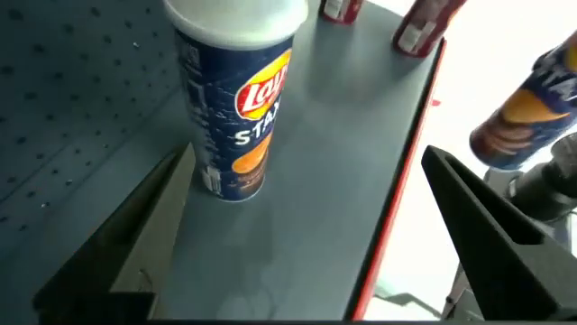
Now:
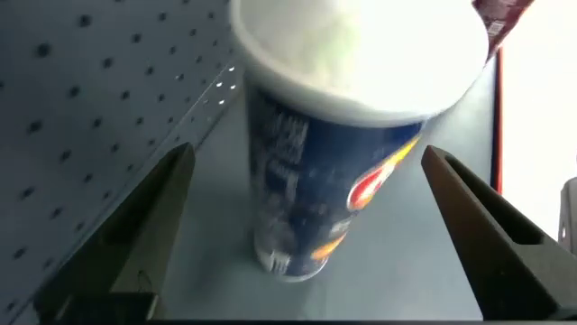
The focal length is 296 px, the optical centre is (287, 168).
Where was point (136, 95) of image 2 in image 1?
[118, 41]
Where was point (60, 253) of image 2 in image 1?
[49, 153]
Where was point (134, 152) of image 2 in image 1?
[113, 87]
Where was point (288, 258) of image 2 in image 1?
[217, 173]
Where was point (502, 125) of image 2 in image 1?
[426, 109]
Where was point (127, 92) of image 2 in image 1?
[111, 37]
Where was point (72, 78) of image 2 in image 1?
[69, 18]
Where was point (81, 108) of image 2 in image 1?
[74, 43]
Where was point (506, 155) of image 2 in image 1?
[423, 133]
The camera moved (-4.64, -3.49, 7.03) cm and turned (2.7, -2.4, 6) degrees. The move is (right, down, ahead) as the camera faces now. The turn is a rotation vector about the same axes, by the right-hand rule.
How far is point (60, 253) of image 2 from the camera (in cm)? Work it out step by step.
In image 1: (49, 153)
Lens distortion: small
Without the rotation = (49, 153) rotated by (-2.7, 2.4, -6) degrees = (69, 191)
Shift in y = 191 − 253 = -62 px
Pixels from centre = 191 − 168 = 23 px
Depth = (focal length × move down − pixels from centre × move ahead) / shift = (296 × (-3.49) − 23 × 7.03) / (-62) = (-1033.04 − 161.69) / (-62) = -1194.73 / (-62) = 19.3 cm
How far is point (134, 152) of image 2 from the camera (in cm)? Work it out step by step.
In image 1: (113, 87)
Lens distortion: small
Without the rotation = (113, 87) rotated by (-2.7, 2.4, -6) degrees = (124, 121)
Shift in y = 121 − 152 = -31 px
Pixels from centre = 121 − 168 = -47 px
Depth = (focal length × move down − pixels from centre × move ahead) / shift = (296 × (-3.49) − (-47) × 7.03) / (-31) = (-1033.04 − (-330.41)) / (-31) = -702.63 / (-31) = 22.7 cm
